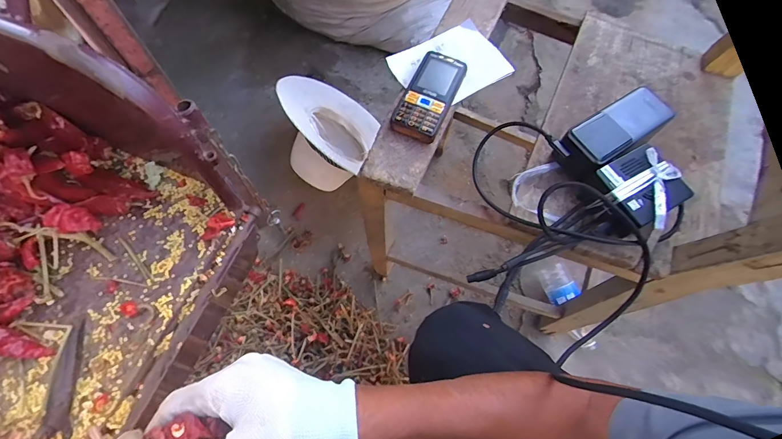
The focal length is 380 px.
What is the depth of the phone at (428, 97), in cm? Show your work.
Edge pixels: (449, 56), (407, 136)
Real size across the line of sight ≈ 11.2 cm
Apparent size = sqrt((449 - 407)^2 + (136 - 56)^2) = 90 px
Depth = focal length * real size / apparent size = 380 * 11.2 / 90 = 47.3 cm
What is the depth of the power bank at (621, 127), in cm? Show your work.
Edge pixels: (559, 164), (663, 101)
Real size across the line of sight ≈ 13.7 cm
Apparent size = sqrt((663 - 559)^2 + (164 - 101)^2) = 122 px
Depth = focal length * real size / apparent size = 380 * 13.7 / 122 = 42.7 cm
